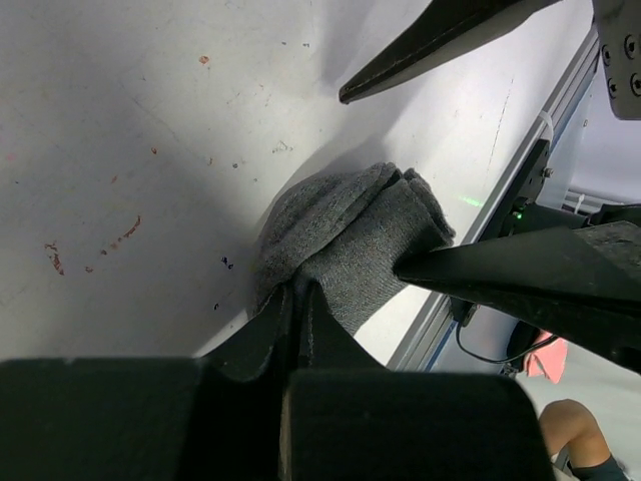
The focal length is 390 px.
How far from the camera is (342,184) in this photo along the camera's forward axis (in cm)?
14.9

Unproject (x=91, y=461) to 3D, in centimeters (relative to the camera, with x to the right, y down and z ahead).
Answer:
(-1.7, 1.6, 2.8)

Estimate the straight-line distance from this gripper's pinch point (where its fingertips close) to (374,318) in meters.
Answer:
0.100

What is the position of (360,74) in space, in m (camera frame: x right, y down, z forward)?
(0.013, -0.052, 0.121)

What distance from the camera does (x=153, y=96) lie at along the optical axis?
0.097 meters

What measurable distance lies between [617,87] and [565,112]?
390 millimetres

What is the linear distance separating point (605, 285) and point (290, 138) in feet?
0.332

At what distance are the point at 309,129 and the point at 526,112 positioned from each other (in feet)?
0.922

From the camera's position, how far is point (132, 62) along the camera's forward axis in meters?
0.091

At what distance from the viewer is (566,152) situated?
1.714 ft

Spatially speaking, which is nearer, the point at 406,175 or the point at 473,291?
the point at 473,291

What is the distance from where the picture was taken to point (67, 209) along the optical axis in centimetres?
9.1

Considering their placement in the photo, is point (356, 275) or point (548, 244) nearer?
point (548, 244)

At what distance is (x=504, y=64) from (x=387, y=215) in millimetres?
195

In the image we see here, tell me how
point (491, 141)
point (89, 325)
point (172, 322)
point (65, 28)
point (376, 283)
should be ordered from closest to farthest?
point (65, 28) < point (89, 325) < point (172, 322) < point (376, 283) < point (491, 141)

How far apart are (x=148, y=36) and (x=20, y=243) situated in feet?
0.182

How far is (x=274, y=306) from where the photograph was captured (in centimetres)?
11.3

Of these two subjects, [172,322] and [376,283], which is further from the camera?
[376,283]

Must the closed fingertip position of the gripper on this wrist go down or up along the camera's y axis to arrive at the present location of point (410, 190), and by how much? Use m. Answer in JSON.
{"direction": "up", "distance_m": 0.037}

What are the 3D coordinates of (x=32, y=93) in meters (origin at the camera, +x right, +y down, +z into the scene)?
(-0.058, -0.030, 0.079)

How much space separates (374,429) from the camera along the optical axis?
0.030 metres

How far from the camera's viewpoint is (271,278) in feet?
0.459

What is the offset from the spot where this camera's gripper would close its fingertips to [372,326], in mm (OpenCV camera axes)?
(38, 33, 89)

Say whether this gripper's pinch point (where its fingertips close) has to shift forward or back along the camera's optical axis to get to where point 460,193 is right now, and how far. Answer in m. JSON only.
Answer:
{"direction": "forward", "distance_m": 0.130}

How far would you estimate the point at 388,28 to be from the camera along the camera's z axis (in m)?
0.157

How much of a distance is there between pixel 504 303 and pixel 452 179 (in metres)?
0.164

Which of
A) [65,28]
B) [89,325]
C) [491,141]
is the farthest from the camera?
[491,141]
